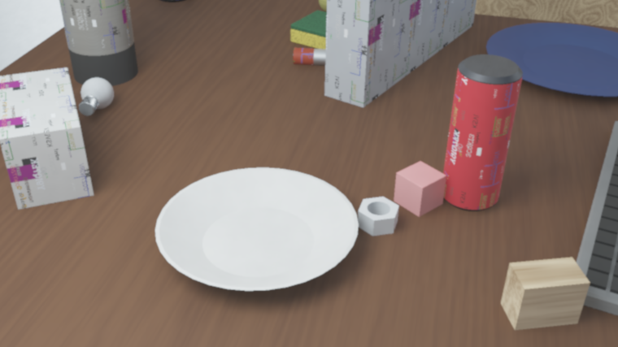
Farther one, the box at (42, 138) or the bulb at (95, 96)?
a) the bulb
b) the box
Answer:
a
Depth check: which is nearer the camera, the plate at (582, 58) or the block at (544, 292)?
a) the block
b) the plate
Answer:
a
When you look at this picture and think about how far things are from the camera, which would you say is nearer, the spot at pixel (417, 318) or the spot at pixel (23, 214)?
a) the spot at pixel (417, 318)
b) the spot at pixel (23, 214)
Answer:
a
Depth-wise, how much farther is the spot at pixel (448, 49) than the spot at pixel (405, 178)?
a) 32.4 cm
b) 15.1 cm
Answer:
a
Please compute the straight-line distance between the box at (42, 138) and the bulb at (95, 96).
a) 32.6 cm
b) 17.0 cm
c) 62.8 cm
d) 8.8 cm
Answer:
b
